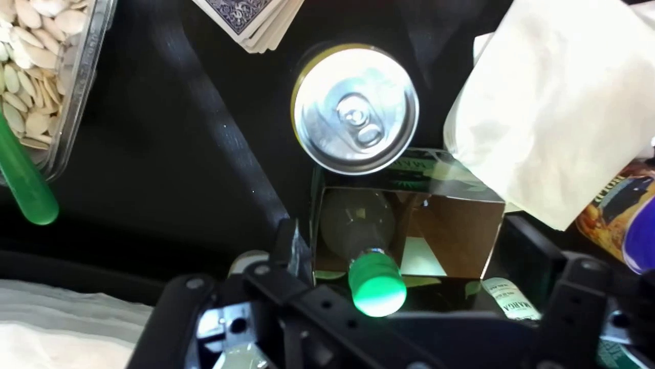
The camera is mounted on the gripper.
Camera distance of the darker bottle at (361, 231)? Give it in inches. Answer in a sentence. From the viewpoint of this photo, the darker bottle at (361, 231) is 8.3 inches away.
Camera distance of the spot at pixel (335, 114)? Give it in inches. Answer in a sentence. From the viewpoint of this photo, the spot at pixel (335, 114) is 6.4 inches away.
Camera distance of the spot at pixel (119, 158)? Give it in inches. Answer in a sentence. From the viewpoint of this photo, the spot at pixel (119, 158) is 12.2 inches away.
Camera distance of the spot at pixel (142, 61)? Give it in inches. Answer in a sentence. From the viewpoint of this photo, the spot at pixel (142, 61) is 11.1 inches away.
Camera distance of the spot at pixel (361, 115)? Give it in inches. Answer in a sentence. From the viewpoint of this photo, the spot at pixel (361, 115) is 6.4 inches away.
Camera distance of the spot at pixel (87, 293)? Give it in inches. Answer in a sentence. From the viewpoint of this photo, the spot at pixel (87, 293) is 12.3 inches away.
